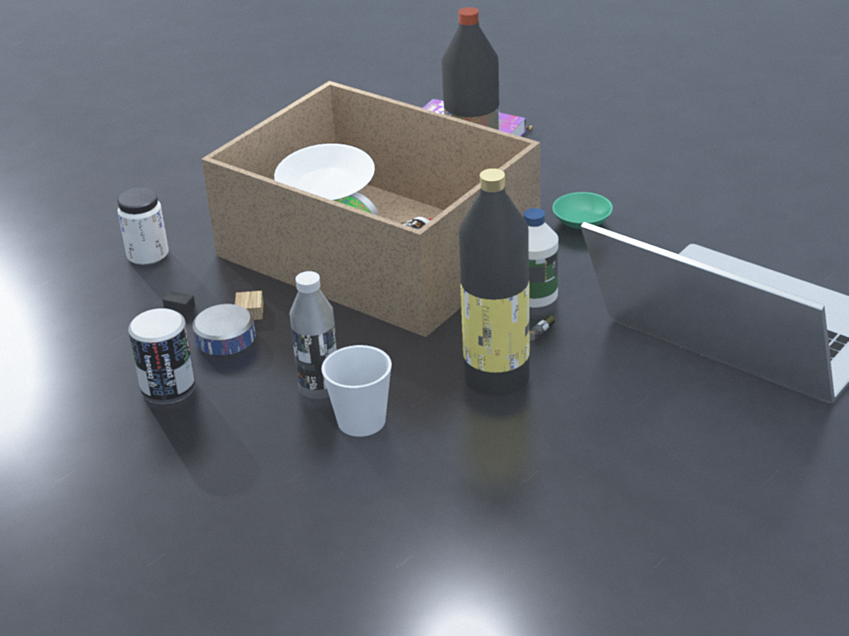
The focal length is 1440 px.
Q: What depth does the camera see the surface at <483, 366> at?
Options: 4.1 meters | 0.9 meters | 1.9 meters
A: 1.9 meters
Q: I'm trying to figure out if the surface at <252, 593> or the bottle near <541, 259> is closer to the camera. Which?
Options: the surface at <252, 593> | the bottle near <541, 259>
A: the surface at <252, 593>
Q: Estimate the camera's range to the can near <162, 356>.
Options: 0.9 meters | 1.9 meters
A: 1.9 meters
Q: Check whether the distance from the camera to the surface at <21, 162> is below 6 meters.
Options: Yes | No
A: Yes
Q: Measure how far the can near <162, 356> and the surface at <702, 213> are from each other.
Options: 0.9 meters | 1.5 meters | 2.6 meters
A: 0.9 meters
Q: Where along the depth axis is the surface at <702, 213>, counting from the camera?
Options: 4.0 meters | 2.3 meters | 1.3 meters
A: 2.3 meters
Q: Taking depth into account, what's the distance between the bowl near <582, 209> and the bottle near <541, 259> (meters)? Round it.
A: 0.3 meters
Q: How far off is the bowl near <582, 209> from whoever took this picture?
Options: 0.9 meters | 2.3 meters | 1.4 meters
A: 2.3 meters
